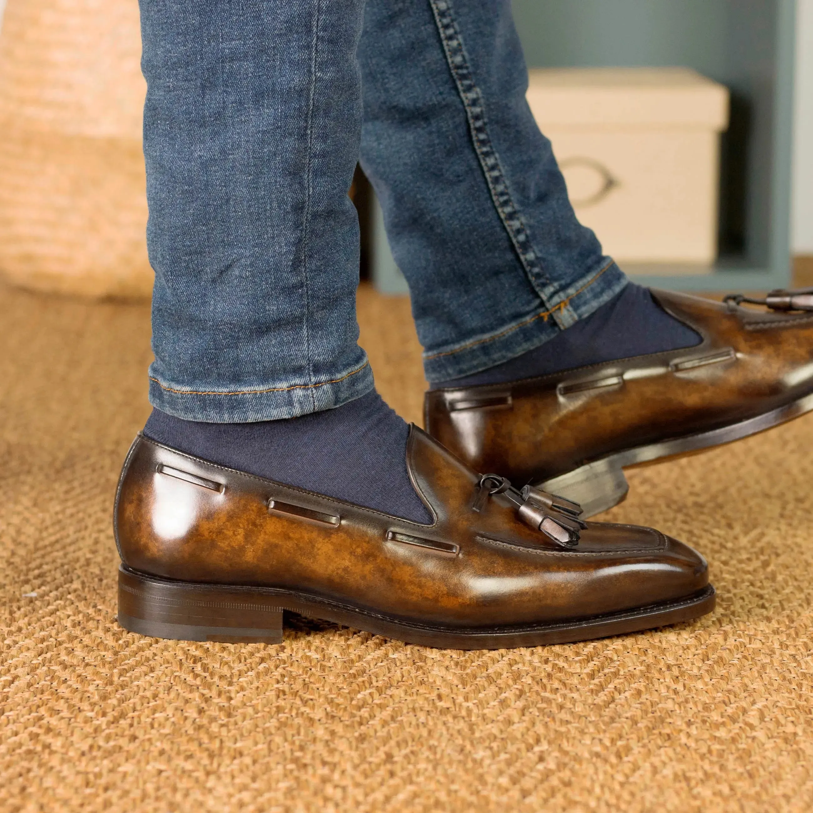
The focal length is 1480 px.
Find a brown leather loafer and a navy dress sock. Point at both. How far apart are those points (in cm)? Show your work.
Brown leather loafer: at (387, 561), depth ≈ 69.1 cm
Navy dress sock: at (312, 452), depth ≈ 69.8 cm
Difference in the image plane ≈ 6.2 cm
Depth difference = 69.8 - 69.1 = 0.7 cm
Straight-line distance = √(difference in the image plane² + depth difference²) = √(6.2² + 0.7²) = 6.2 cm
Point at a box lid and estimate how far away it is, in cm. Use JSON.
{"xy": [627, 98], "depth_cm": 162.6}
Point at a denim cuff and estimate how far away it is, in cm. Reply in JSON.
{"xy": [260, 397], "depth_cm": 68.1}
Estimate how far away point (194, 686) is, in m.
0.668
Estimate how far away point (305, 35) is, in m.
0.640
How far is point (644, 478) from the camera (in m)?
0.964
